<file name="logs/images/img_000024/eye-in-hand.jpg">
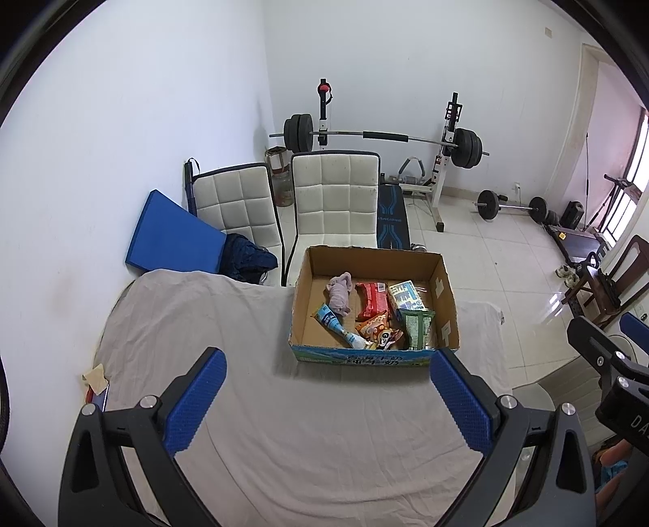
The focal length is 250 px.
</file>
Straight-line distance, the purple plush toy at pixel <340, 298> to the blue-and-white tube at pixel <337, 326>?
Approximately 65 millimeters.
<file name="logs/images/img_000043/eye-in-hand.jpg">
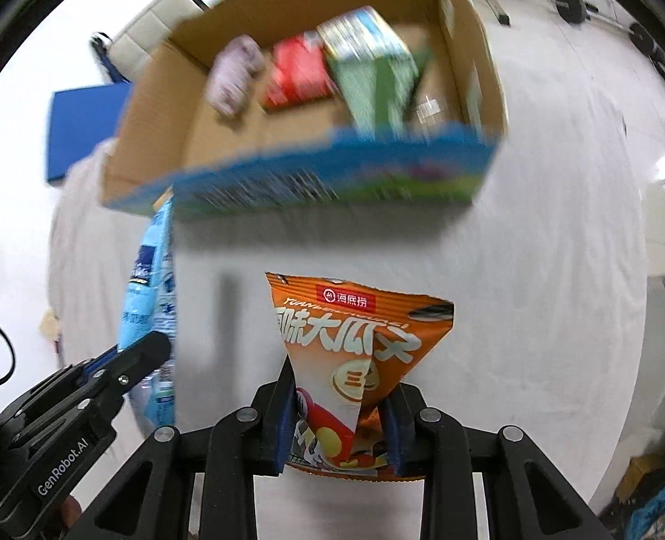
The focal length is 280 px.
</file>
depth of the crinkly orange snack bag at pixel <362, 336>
Approximately 79 millimeters.
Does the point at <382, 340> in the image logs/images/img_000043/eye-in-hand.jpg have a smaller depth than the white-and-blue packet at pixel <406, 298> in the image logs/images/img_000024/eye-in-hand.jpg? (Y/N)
Y.
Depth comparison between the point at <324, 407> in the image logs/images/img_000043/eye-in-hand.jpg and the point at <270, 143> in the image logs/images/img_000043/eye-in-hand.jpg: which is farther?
The point at <270, 143> in the image logs/images/img_000043/eye-in-hand.jpg.
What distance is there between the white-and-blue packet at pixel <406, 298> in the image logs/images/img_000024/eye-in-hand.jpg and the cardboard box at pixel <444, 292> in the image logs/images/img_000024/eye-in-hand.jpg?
Approximately 87 millimeters.
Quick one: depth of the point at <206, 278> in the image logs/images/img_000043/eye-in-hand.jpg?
Approximately 263 millimeters.
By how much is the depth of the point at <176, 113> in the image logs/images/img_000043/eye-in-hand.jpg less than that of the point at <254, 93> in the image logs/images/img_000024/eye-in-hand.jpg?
980 millimeters.
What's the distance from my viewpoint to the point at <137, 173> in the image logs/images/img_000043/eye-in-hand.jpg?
Approximately 243 millimeters.
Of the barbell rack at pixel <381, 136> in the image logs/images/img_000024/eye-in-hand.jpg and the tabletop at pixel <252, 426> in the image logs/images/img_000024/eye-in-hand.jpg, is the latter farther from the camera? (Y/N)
N.
